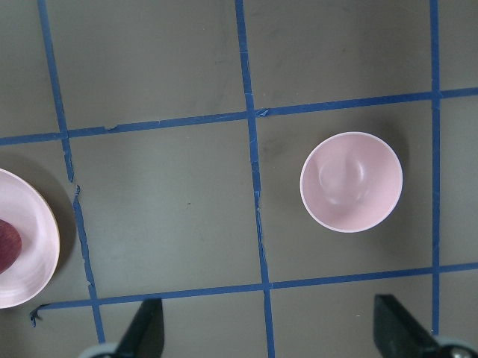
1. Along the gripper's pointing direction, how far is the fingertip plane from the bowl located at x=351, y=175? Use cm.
29.4
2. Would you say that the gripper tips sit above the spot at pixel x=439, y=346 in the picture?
Yes.
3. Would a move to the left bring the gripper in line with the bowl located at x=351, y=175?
No.
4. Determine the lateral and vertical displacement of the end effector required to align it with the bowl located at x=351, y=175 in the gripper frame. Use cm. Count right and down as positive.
(12.9, -3.3)
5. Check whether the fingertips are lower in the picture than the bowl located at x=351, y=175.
Yes.
